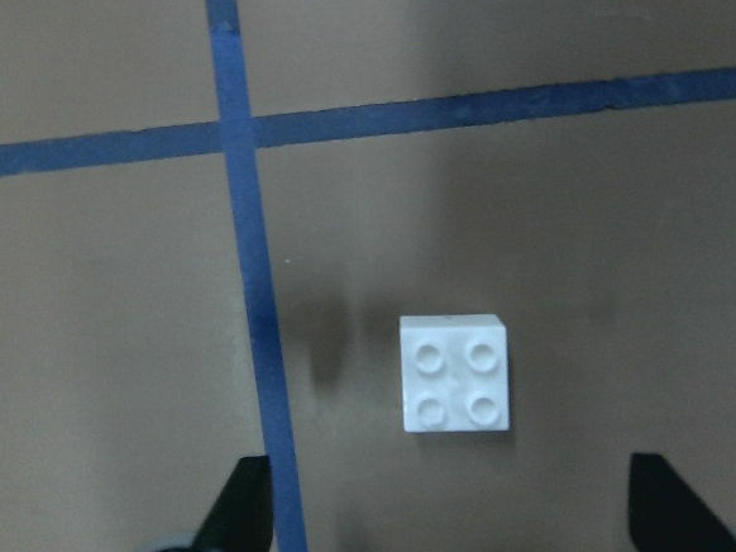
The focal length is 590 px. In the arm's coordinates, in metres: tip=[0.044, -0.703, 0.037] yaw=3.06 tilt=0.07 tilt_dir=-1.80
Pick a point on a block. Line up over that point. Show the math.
Block: pixel (453, 355)
Where the gripper would land: (448, 437)
Error right in the image ≈ 0.001 m
Error up in the image ≈ 0.024 m
Image right, in the arm's axes = (cos(yaw), sin(yaw)) = (cos(3.06), sin(3.06)) = (-0.997, 0.082)
Image up, in the arm's axes = (-sin(yaw), cos(yaw)) = (-0.082, -0.997)
Move = error right * image right + error up * image up = 0.001 * (-0.997, 0.082) + 0.024 * (-0.082, -0.997) = (-0.003, -0.024) m
Goal = tip + move = (0.044, -0.703) + (-0.003, -0.024) = (0.041, -0.727) m
Distance to move = sqrt((-0.003)^2 + (-0.024)^2) = 0.024 m
Lined up to begin with (within 0.02 m)? 0.024 >= 0.02, so no
